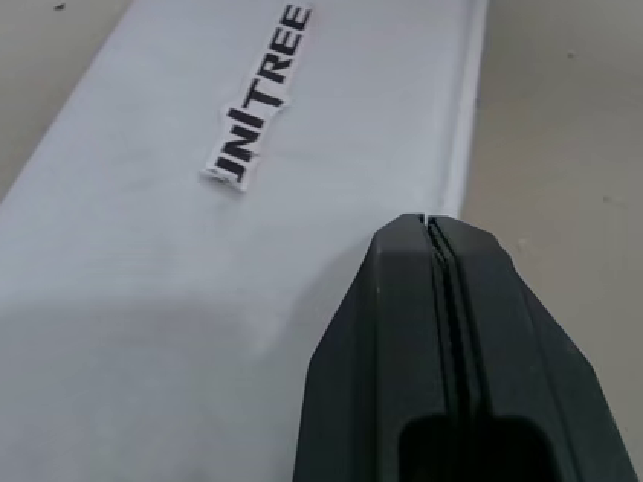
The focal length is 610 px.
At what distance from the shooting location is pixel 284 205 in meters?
0.106

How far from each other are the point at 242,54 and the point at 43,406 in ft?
0.243

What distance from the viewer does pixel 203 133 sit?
0.116 m

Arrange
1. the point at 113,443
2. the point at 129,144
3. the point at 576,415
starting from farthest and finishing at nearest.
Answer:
the point at 129,144
the point at 113,443
the point at 576,415

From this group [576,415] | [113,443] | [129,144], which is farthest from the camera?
[129,144]

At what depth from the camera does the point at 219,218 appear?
0.107 m

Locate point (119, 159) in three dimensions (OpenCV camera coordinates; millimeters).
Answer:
(-38, -16, 118)

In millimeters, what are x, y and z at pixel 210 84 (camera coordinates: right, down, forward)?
(-22, -31, 122)

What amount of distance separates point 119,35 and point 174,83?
25 mm

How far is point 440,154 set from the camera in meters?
0.111

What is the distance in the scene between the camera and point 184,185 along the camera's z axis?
11.1 cm

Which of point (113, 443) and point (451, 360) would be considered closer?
point (451, 360)

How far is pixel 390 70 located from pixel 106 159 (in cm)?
5.8

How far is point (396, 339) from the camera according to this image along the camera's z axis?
0.062 meters

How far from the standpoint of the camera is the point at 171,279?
0.102 m

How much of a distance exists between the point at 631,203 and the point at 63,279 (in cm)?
12.1

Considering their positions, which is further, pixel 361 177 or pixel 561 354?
pixel 361 177

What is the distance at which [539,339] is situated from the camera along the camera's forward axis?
0.215 feet

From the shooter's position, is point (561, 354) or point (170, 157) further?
point (170, 157)

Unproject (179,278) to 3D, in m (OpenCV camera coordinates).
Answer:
(-0.023, 0.006, 0.102)

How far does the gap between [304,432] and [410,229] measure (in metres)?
0.032

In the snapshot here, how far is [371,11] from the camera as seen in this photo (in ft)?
0.418
